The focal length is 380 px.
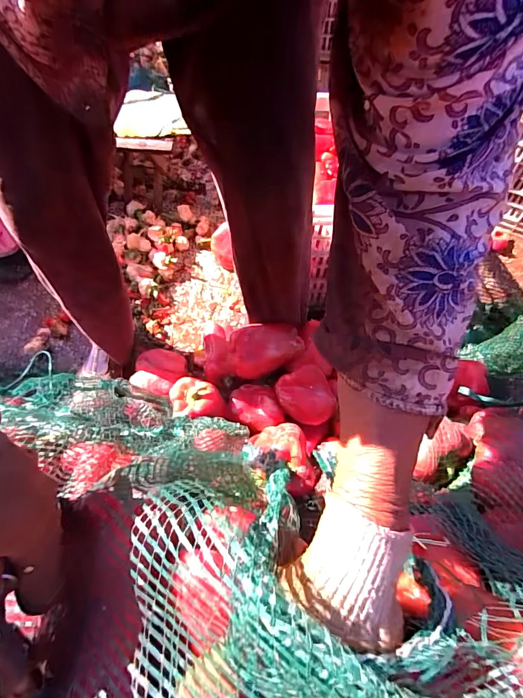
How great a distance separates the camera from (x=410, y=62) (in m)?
0.158

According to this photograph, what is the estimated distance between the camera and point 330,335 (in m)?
0.237

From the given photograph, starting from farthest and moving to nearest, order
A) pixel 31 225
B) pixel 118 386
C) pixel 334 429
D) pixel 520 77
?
pixel 334 429, pixel 118 386, pixel 31 225, pixel 520 77

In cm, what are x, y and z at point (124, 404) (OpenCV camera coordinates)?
(-21.7, 8.8, 60.3)

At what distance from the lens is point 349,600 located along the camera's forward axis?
0.619 feet

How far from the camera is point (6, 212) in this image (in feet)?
1.507

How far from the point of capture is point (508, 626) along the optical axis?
22.2 centimetres

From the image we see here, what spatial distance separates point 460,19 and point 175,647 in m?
0.304

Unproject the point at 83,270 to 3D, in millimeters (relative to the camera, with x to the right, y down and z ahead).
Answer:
(-259, -114, 552)

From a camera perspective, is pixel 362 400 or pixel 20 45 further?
pixel 20 45

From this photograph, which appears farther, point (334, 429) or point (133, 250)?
point (133, 250)

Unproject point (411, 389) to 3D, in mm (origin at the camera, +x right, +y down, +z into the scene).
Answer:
(79, 21, 200)

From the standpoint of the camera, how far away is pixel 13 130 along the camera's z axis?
411 mm

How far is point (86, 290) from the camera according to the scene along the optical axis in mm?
593

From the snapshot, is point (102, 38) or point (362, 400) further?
point (102, 38)

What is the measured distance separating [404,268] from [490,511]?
0.324 metres

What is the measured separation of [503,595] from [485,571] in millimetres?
21

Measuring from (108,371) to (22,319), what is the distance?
315 millimetres

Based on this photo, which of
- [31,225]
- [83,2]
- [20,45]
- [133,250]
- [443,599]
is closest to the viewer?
[443,599]

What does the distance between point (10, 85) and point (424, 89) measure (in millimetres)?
438

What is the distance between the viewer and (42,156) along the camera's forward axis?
439mm

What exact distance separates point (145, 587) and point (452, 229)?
246 millimetres

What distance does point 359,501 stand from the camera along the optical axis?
20.1 cm
